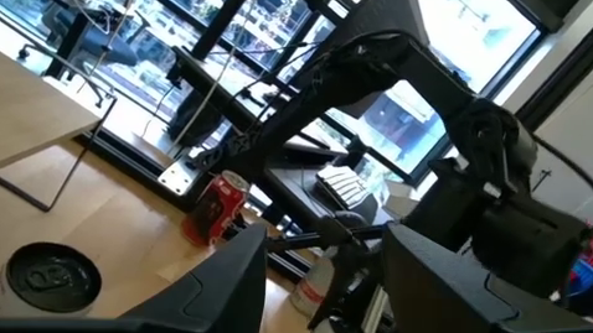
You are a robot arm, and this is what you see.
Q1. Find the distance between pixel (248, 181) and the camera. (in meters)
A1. Looks like 0.709 meters.

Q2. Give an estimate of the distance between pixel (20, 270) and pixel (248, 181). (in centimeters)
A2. Around 49.1 centimeters, point to point.

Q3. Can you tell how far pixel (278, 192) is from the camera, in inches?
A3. Estimated at 38.6 inches.

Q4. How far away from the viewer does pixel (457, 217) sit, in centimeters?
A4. Roughly 37.1 centimeters from the viewpoint.

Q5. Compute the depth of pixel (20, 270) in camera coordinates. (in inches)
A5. It's 8.8 inches away.

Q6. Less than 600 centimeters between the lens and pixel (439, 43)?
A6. Yes

